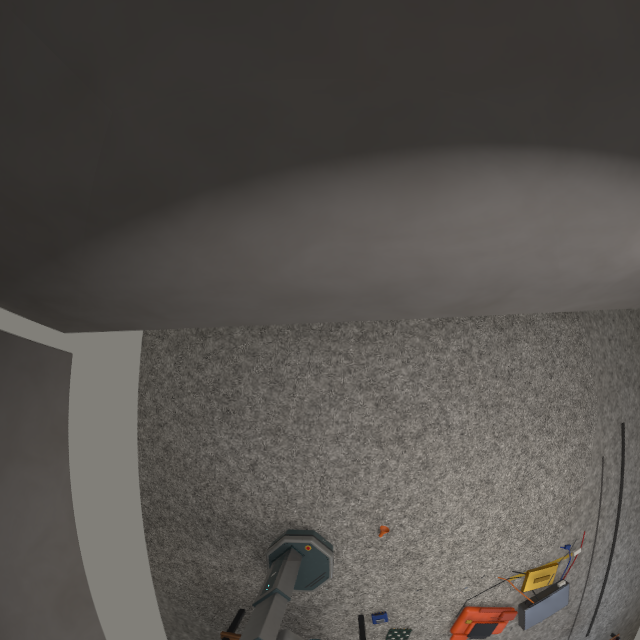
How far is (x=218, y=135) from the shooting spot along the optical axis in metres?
0.432

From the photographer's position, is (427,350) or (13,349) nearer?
(13,349)

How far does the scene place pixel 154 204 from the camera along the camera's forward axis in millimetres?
586

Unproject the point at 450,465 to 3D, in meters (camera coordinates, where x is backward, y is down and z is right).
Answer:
(-2.321, 1.276, 1.144)

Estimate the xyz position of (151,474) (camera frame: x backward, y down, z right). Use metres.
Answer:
(-2.435, 1.515, -1.652)

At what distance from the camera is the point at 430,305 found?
1326 mm

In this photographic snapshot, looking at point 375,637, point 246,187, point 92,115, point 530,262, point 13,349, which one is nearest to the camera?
point 92,115

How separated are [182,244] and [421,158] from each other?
63.2 centimetres

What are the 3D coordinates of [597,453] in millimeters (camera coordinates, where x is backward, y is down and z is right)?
(-2145, 1455, 3025)

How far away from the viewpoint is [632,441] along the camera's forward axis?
6.874ft

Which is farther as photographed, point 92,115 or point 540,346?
point 540,346

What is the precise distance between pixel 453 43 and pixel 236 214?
55.6 cm

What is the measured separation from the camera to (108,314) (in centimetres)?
130.4

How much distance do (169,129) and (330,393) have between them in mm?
2400

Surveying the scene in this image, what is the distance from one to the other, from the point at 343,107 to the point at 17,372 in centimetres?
191.3

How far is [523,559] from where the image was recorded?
193.0cm

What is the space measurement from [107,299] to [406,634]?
145.80 inches

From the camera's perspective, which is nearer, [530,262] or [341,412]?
[530,262]

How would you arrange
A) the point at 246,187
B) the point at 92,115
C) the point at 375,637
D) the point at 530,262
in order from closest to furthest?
the point at 92,115 → the point at 246,187 → the point at 530,262 → the point at 375,637

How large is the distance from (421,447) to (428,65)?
2.641 metres

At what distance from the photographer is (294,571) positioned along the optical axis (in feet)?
5.422

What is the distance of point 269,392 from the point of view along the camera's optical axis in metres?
2.613

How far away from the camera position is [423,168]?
522 millimetres
